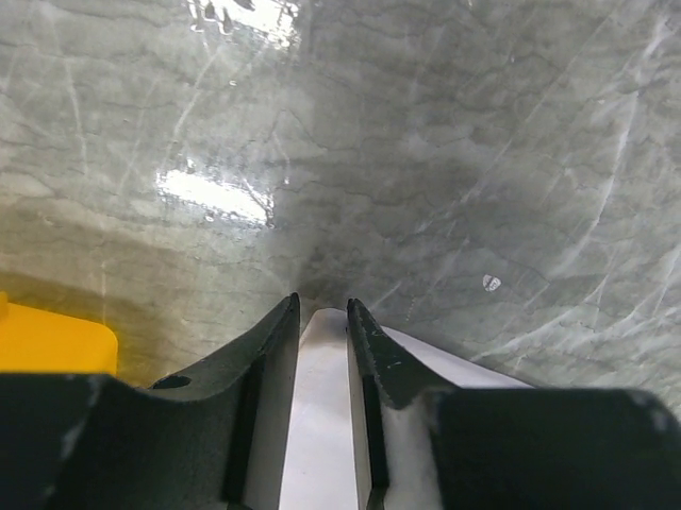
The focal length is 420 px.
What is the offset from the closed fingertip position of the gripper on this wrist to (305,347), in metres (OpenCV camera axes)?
(-0.007, 0.019, 0.019)

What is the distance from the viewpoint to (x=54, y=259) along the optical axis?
0.495ft

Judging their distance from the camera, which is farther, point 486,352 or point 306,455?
point 306,455

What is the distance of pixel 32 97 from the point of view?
0.13 metres

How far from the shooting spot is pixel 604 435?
0.03 m

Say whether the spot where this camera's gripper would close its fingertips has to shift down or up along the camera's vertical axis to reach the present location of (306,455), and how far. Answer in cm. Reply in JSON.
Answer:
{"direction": "down", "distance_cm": 7.7}

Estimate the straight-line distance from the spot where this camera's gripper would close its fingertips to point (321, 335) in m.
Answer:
0.02

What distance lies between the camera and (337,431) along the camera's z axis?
0.623ft

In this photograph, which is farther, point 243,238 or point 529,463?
point 243,238

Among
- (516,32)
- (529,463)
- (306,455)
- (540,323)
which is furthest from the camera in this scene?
(306,455)

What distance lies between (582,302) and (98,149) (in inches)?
7.10

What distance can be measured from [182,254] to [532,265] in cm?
12.7

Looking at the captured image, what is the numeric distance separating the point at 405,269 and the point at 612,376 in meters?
0.10

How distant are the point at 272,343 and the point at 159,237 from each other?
0.240 feet

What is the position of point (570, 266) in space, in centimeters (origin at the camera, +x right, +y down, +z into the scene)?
(8.5, 0.3, 15.1)

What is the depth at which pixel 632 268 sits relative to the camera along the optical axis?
5.96 inches

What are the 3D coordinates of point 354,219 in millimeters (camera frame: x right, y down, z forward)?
(5, -13, 144)

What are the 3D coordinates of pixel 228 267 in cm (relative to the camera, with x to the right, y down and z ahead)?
(-4.0, 0.3, 15.2)

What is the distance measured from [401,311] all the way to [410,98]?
77 millimetres

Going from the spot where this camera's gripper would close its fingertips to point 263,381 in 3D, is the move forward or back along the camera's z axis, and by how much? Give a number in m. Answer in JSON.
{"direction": "back", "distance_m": 0.068}

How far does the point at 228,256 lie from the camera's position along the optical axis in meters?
0.15

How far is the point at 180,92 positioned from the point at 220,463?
108mm

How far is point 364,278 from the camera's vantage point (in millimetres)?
154

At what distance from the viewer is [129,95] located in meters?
0.13

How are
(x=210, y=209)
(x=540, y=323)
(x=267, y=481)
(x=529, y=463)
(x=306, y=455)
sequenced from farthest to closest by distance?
(x=306, y=455), (x=540, y=323), (x=210, y=209), (x=267, y=481), (x=529, y=463)

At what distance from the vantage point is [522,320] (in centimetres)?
16.2
